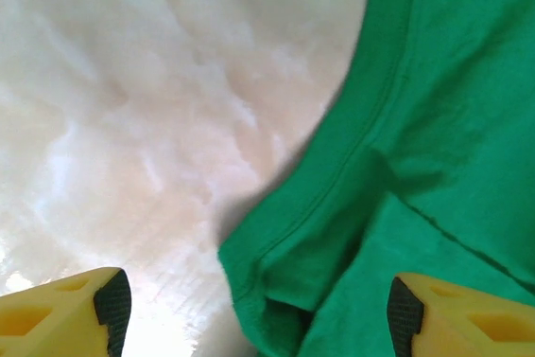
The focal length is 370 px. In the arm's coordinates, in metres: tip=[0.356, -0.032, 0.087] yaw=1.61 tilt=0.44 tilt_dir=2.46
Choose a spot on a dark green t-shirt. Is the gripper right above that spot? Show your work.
Dark green t-shirt: at (429, 173)
Where the gripper would land: (209, 209)
Gap right in the picture ~ 0.105 m
Gap up in the picture ~ 0.013 m
Picture right, in the arm's axes = (cos(yaw), sin(yaw)) = (cos(1.61), sin(1.61)) = (-0.039, 0.999)
Picture up, in the arm's axes = (-sin(yaw), cos(yaw)) = (-0.999, -0.039)
Move = gap right * picture right + gap up * picture up = 0.105 * (-0.039, 0.999) + 0.013 * (-0.999, -0.039) = (-0.017, 0.104) m
Goal = tip + move = (0.356, -0.032) + (-0.017, 0.104) = (0.339, 0.072) m
Length of the move = sqrt((-0.017)**2 + 0.104**2) = 0.105 m
Lined up (within 0.02 m)? 0.105 >= 0.02, so no
